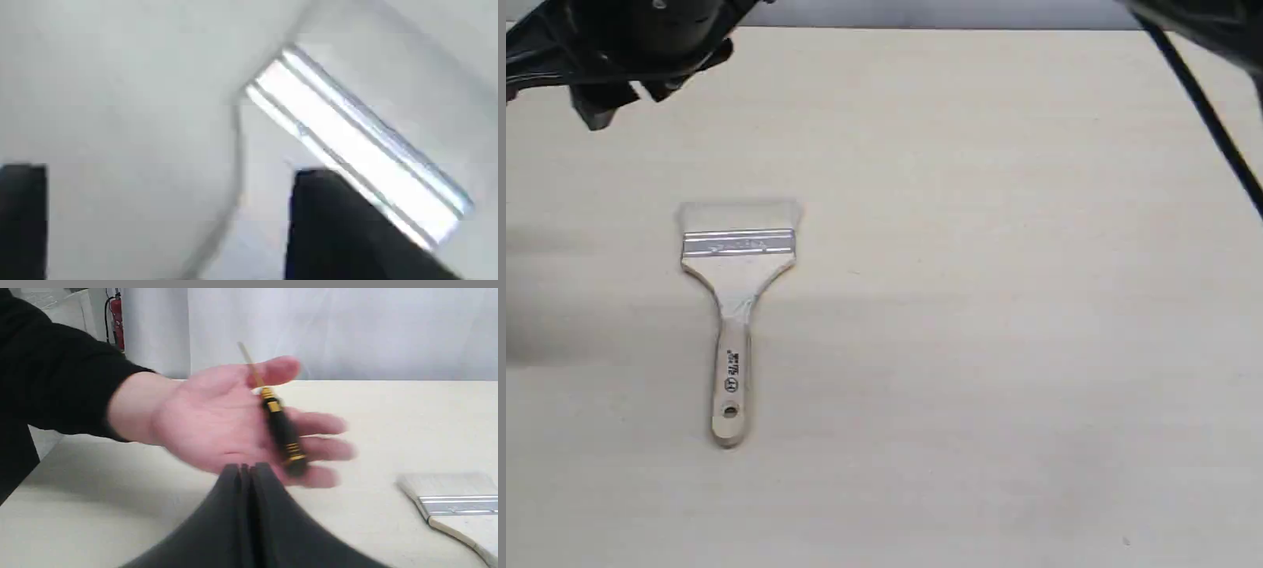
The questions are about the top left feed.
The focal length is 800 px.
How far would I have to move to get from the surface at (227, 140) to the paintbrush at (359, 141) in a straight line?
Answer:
5.2 cm
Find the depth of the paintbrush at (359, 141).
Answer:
32.8 cm
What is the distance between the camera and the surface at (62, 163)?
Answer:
32.1 cm
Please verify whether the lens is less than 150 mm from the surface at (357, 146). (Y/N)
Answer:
N
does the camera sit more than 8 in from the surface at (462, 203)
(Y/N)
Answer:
Y
